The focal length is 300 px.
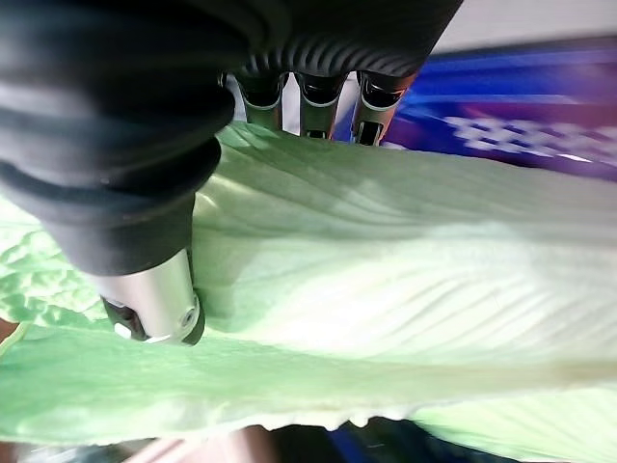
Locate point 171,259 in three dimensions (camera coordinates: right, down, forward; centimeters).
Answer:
(-2.8, 0.3, 7.0)

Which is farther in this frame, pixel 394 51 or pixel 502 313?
pixel 502 313

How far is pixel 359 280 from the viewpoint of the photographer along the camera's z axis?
0.334 feet

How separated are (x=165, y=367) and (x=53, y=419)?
4.2 cm

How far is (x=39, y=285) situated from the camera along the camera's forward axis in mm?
108

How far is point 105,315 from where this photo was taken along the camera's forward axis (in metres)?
0.113

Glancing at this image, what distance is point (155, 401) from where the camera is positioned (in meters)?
0.115

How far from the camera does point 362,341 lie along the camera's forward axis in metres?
0.109

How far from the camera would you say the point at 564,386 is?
0.380ft

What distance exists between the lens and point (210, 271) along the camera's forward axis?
9.9cm

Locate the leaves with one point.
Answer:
(404, 279)

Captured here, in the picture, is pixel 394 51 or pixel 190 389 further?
pixel 190 389

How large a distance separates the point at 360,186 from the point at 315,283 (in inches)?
1.51

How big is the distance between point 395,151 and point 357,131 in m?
0.027

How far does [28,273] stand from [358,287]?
0.372 feet

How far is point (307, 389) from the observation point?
12.0 centimetres

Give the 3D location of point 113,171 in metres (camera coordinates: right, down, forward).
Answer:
(-0.027, -0.011, 0.047)
